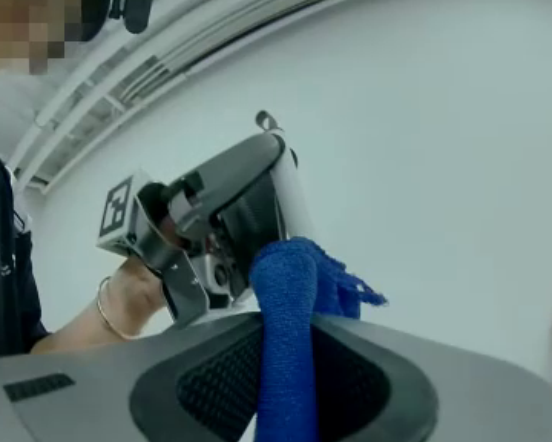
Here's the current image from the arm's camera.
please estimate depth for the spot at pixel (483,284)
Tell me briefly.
Looks like 572 millimeters.

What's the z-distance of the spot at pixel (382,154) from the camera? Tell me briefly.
Depth: 809 millimeters.

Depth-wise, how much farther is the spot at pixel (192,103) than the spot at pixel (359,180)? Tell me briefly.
Depth difference is 487 millimeters.

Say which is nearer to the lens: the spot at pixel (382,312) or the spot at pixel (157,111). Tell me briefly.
Closer: the spot at pixel (382,312)

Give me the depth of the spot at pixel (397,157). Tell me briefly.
The camera is 783 millimeters from the spot at pixel (397,157).

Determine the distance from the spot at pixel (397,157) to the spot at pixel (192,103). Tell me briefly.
Around 1222 millimeters, point to point.

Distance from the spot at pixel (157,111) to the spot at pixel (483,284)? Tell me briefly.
Best guess: 1990 millimeters.

